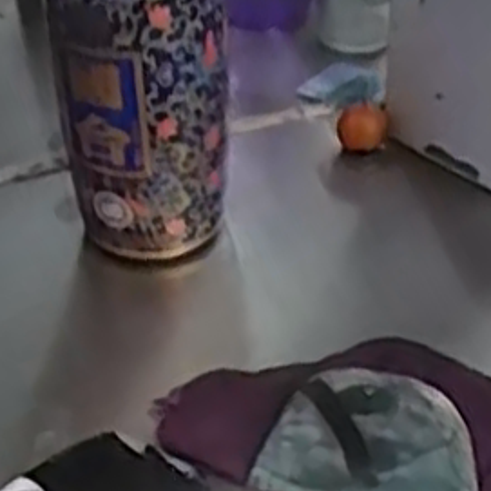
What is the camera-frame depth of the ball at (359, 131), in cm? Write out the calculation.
Edges: (336, 128), (387, 128)
Physical size across the line of sight ~ 2.9 cm
Apparent size = 387 - 336 = 51 px
Focal length ~ 1130 px
Distance = focal length * physical size / apparent size = 1130 * 2.9 / 51 = 64.3 cm
